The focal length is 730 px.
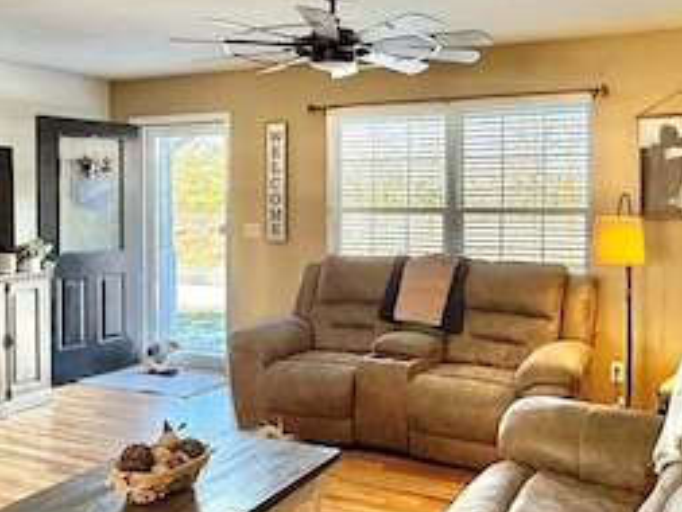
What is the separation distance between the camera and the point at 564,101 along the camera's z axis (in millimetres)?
4657

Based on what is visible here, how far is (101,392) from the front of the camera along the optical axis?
575 centimetres

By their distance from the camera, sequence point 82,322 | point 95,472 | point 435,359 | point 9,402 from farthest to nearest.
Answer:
point 82,322, point 9,402, point 435,359, point 95,472

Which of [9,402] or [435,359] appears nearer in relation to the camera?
[435,359]

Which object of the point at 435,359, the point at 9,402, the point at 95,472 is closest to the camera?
the point at 95,472

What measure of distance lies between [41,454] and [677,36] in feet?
14.5

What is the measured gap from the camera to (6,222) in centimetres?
541

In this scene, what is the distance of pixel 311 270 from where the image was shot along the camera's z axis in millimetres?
5092

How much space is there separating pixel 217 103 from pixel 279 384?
8.93 ft

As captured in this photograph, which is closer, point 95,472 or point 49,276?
point 95,472

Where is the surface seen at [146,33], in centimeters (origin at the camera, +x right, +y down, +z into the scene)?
(-114, -133, 480)

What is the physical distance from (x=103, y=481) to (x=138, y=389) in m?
3.39

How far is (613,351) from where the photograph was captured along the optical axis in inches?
176

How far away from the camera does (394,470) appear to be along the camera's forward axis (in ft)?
12.6

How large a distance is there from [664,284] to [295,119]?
2.95 metres

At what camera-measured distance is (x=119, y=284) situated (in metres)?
6.47

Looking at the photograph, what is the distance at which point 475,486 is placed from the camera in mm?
2299

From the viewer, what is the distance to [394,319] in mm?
4651

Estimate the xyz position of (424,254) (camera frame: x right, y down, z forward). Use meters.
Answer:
(0.61, 0.01, 5.11)

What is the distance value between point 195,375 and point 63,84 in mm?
2548

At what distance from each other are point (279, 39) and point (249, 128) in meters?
1.52

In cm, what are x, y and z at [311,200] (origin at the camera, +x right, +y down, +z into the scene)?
(-19, -39, 567)

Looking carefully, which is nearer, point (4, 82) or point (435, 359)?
point (435, 359)
